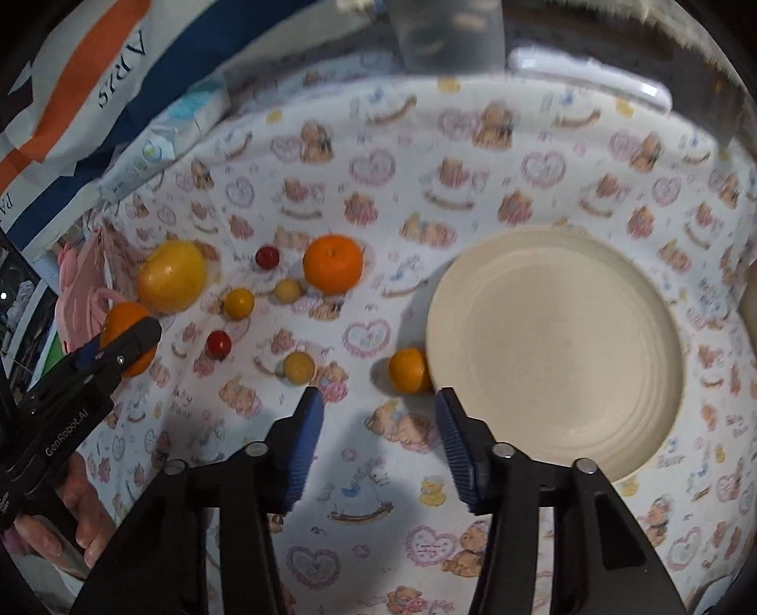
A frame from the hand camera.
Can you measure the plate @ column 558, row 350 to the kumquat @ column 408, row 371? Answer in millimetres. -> It's about 105 millimetres.
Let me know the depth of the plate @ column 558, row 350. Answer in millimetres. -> It's 169 millimetres away.
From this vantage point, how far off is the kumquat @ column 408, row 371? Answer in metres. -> Roughly 0.168 metres from the viewpoint.
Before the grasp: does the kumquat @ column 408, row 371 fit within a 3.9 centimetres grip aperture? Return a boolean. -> true
